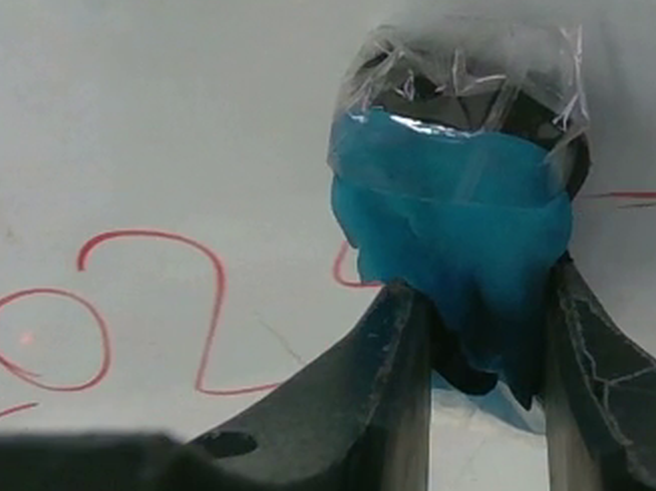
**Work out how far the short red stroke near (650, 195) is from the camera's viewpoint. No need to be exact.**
14 centimeters

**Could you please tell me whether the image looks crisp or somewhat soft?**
The image looks somewhat soft, with limited fine detail.

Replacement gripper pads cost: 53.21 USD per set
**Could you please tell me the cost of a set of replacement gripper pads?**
53.21 USD

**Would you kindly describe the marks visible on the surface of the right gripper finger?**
Pale, crack-like lines

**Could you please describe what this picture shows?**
A dark two-fingered gripper is at a teal, black and clear plastic-looking item over a pale surface with red handwritten marks.

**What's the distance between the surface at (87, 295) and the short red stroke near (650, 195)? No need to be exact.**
13 centimeters

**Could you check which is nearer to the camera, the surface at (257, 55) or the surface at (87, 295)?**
the surface at (257, 55)

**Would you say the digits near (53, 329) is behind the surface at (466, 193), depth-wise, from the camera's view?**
yes

